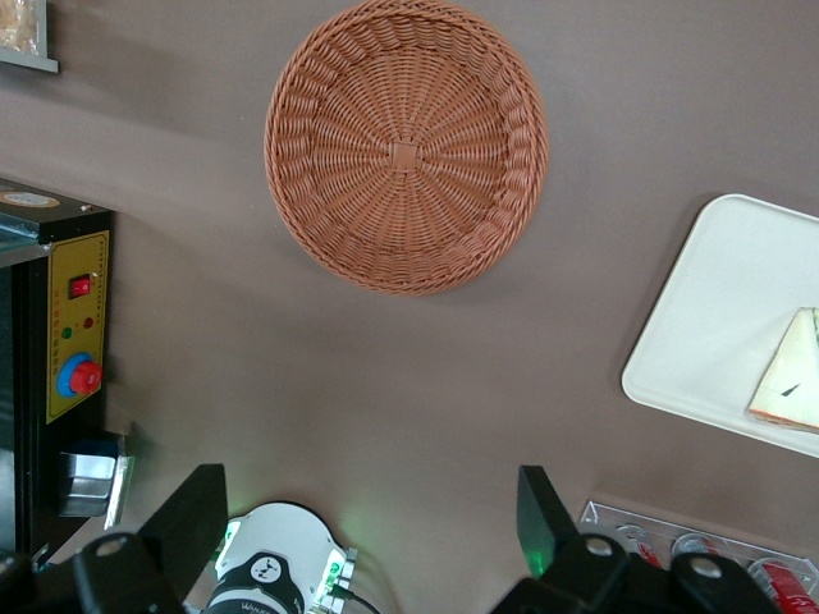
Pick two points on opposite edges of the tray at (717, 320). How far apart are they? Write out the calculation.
Actual size ≈ 27.1 cm
Opposite edges: (717, 424), (784, 207)
Apparent size = √((784 - 717)² + (424 - 207)²) = 227 px
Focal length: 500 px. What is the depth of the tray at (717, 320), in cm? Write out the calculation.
Distance = focal length · actual size / apparent size = 500 · 27.1 / 227 = 59.7 cm
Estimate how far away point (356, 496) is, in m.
0.721
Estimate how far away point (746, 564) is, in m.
0.681
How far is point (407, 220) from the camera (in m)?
0.573
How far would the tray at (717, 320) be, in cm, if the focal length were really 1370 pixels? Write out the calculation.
Distance = focal length · actual size / apparent size = 1370 · 27.1 / 227 = 163.6 cm
